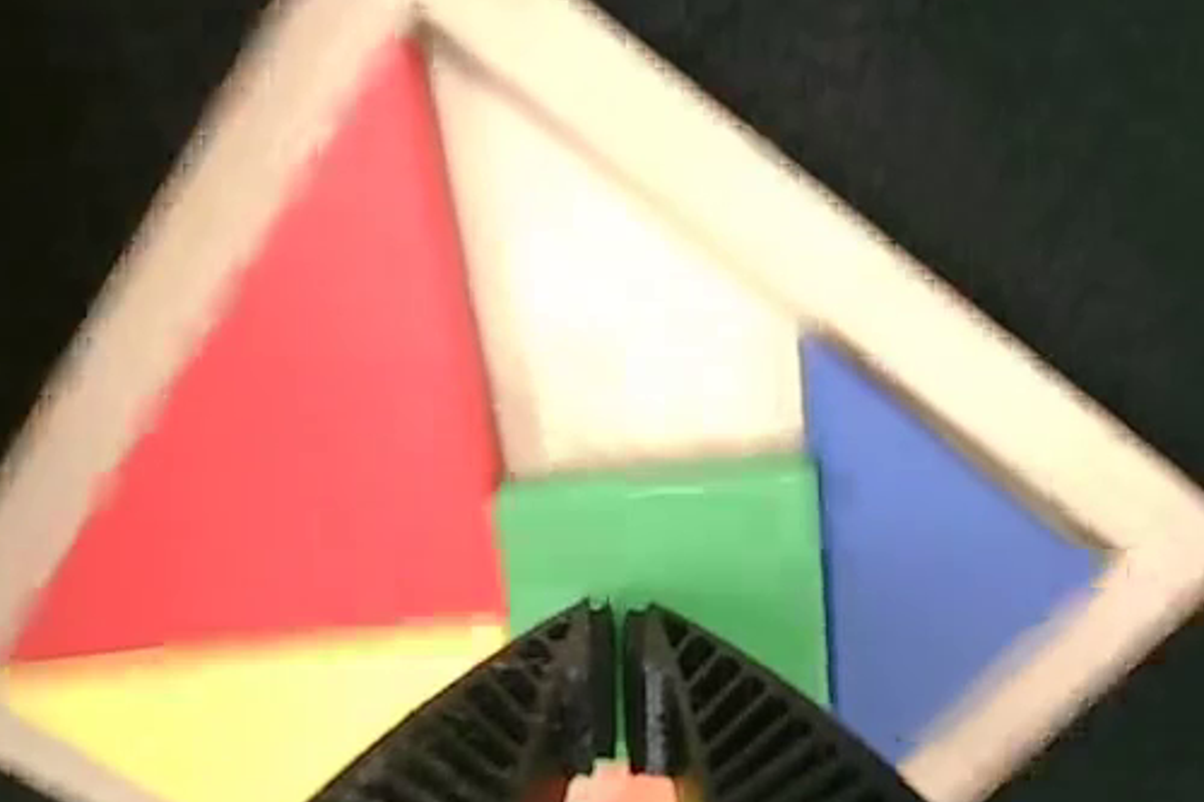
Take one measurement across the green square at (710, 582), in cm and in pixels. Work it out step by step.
Real size ≈ 3.7 cm
Edge pixels: (508, 594), (821, 576)
Size in pixels = √((821 - 508)² + (594 - 576)²) = 314 px
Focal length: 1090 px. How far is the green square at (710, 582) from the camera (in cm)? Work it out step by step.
Distance = focal length × real size / size in pixels = 1090 × 3.7 / 314 = 12.8 cm
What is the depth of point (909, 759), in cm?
14.3
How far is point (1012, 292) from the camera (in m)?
0.127
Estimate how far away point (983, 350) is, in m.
0.126
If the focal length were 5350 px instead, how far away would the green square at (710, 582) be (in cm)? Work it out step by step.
Distance = focal length × real size / size in pixels = 5350 × 3.7 / 314 = 63.0 cm
